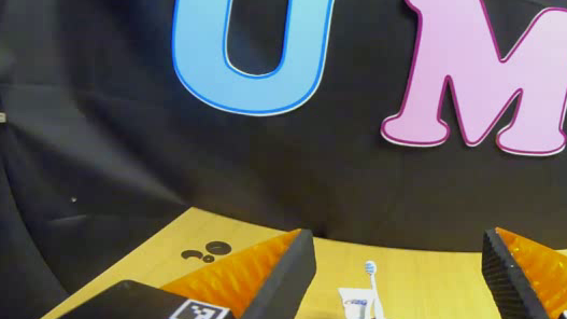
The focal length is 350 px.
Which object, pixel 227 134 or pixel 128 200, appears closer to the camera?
pixel 227 134

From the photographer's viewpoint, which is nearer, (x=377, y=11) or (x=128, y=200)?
(x=377, y=11)

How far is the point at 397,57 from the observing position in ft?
1.691

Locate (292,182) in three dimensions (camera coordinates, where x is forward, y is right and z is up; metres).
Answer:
(0.690, 0.015, -0.052)

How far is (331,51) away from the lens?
540 mm

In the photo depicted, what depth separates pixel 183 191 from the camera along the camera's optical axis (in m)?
0.789

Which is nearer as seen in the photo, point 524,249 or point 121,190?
point 524,249

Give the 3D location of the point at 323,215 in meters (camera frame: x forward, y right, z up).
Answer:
(0.720, 0.077, -0.133)

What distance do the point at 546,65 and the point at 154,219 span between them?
924mm

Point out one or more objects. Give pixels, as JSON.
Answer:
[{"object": "toothpaste", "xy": [354, 314]}]

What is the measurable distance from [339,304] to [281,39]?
531 mm

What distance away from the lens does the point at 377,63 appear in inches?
20.83

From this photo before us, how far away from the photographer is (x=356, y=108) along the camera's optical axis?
0.573 m

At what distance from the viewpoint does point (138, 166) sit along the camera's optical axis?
74.6 cm

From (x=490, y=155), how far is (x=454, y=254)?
0.983 ft

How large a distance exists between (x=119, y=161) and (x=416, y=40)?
2.247 ft

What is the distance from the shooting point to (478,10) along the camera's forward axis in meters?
0.439

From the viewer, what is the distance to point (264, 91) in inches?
23.13
